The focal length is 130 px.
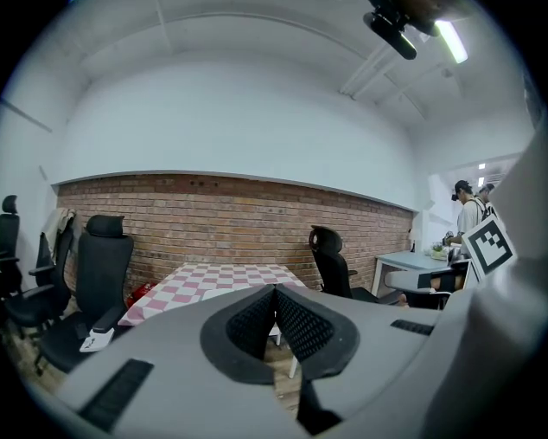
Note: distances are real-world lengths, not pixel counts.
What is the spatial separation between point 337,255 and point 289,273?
1.194 feet

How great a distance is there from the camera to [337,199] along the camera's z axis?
1222 millimetres

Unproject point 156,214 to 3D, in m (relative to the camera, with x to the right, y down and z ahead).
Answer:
(-0.926, -0.042, 0.827)

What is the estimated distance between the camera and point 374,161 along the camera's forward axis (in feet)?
4.057

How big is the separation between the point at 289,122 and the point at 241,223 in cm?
94.9

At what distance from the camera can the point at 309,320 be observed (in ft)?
0.210

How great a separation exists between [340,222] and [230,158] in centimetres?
113.7

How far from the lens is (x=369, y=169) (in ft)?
3.943

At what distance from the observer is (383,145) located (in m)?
1.313

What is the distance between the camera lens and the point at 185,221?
88.8 cm

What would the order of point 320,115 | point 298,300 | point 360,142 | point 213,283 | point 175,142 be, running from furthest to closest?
point 360,142
point 320,115
point 175,142
point 213,283
point 298,300

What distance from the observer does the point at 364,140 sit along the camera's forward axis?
1205 millimetres

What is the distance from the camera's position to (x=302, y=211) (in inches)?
44.28

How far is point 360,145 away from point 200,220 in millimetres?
1734

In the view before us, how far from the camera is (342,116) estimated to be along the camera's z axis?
3.723ft

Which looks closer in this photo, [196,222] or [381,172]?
[196,222]

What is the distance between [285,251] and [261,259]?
0.698ft

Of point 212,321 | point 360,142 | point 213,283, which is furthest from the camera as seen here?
point 360,142

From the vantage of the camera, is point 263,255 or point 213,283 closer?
point 213,283

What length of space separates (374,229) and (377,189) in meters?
0.484

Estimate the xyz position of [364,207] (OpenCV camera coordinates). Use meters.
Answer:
(1.035, -0.139, 1.322)

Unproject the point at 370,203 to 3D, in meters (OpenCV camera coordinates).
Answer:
(1.151, -0.187, 1.351)

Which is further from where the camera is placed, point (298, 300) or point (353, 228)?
point (353, 228)
